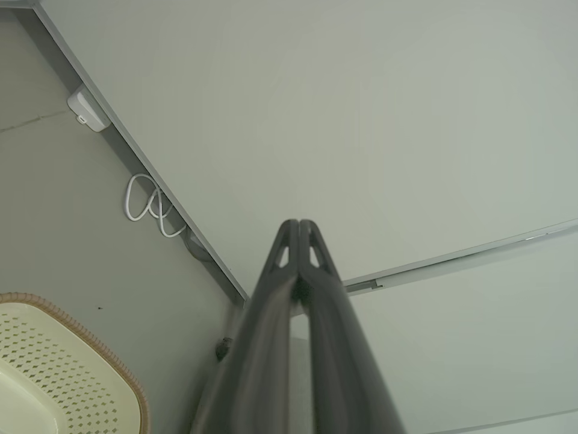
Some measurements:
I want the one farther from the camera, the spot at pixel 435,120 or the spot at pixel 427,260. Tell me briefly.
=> The spot at pixel 427,260 is further.
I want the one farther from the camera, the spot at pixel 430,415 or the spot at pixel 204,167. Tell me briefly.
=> The spot at pixel 430,415 is further.
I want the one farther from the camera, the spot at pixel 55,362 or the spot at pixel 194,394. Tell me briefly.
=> The spot at pixel 194,394 is further.
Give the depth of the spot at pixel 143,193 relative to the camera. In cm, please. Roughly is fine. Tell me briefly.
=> Maybe 80cm.
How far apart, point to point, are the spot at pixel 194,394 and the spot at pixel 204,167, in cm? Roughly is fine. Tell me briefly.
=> It's about 57cm.
